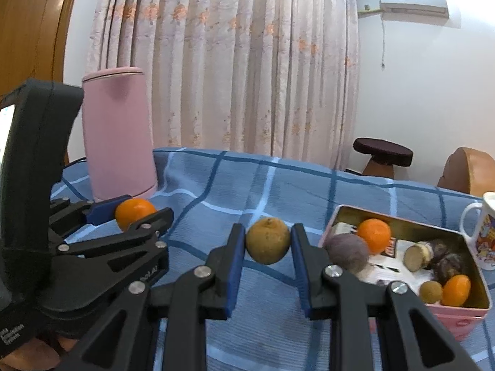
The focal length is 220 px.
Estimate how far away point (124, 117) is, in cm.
28.3
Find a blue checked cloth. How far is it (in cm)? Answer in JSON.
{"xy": [267, 350], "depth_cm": 13.2}
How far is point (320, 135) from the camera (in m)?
2.08
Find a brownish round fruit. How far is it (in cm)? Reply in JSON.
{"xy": [267, 242], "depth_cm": 11.0}
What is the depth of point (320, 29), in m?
1.58
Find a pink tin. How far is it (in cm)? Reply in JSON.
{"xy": [118, 144], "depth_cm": 28.8}
